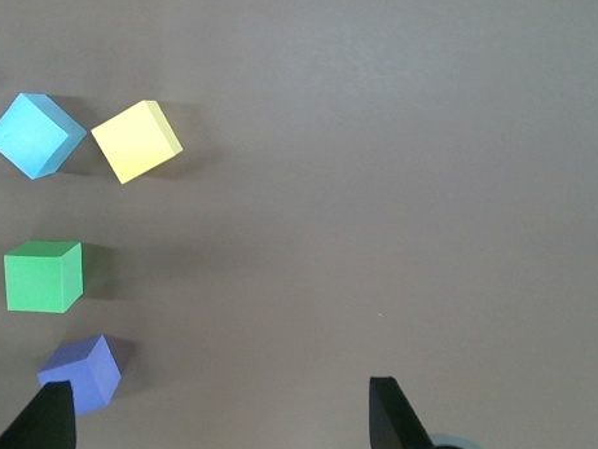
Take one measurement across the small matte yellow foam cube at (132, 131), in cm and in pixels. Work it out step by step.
Real span ≈ 6.0 cm
Opposite edges: (121, 112), (152, 167)
Apparent span = √((152 − 121)² + (167 − 112)²) = 63 px
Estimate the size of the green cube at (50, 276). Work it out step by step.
Real span ≈ 7.8 cm
Opposite edges: (5, 276), (82, 276)
Apparent span = 82 − 5 = 77 px
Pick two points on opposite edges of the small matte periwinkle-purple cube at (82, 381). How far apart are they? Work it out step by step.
Real span ≈ 8.4 cm
Opposite edges: (66, 344), (94, 410)
Apparent span = √((94 − 66)² + (410 − 344)²) = 72 px
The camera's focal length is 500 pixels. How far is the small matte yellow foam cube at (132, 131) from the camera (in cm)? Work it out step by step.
Depth = focal length × real span ÷ apparent span = 500 × 6.0 ÷ 63 = 47.6 cm
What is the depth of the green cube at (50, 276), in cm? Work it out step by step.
Depth = focal length × real span ÷ apparent span = 500 × 7.8 ÷ 77 = 50.6 cm
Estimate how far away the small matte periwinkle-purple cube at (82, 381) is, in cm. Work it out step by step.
Depth = focal length × real span ÷ apparent span = 500 × 8.4 ÷ 72 = 58.3 cm
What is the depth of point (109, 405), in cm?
61.0
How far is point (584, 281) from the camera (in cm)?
57.4
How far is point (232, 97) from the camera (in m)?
0.536
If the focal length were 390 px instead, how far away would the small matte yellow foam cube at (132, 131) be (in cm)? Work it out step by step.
Depth = focal length × real span ÷ apparent span = 390 × 6.0 ÷ 63 = 37.1 cm
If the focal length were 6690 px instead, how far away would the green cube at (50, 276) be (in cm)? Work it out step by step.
Depth = focal length × real span ÷ apparent span = 6690 × 7.8 ÷ 77 = 677.7 cm
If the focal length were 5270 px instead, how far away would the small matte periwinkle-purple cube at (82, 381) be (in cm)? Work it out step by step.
Depth = focal length × real span ÷ apparent span = 5270 × 8.4 ÷ 72 = 614.8 cm
